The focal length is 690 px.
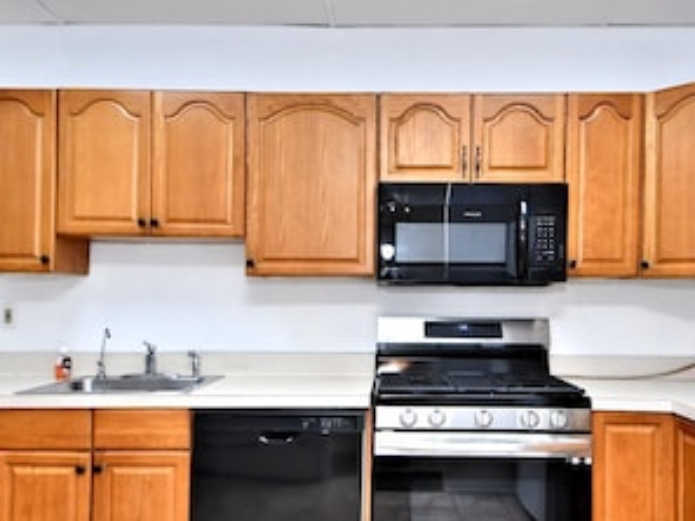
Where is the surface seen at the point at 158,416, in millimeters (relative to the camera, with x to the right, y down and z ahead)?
(-666, 568, 2561)

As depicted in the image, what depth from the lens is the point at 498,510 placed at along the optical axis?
7.69 feet

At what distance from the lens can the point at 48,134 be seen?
3.01 metres

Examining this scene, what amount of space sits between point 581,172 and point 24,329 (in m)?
2.53

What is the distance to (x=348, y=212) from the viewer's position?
2.87 m

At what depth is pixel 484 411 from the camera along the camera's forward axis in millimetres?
2389

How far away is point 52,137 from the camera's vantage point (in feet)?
9.88

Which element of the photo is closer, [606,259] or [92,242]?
[606,259]

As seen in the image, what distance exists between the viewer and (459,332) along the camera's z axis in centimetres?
303

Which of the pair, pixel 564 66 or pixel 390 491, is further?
pixel 564 66

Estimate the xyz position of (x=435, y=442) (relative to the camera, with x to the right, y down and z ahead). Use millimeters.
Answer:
(318, 648, 2399)

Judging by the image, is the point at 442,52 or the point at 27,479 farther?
the point at 442,52

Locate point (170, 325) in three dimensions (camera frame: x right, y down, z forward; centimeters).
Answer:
(-78, 30, 322)

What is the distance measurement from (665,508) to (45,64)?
10.6ft

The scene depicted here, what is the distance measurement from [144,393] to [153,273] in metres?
0.70

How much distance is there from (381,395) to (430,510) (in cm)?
44

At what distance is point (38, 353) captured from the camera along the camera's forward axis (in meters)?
3.27

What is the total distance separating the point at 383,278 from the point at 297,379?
626 mm

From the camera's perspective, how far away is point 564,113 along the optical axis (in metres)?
2.79

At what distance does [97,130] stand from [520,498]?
2.20 metres

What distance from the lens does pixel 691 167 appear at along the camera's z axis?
2591mm
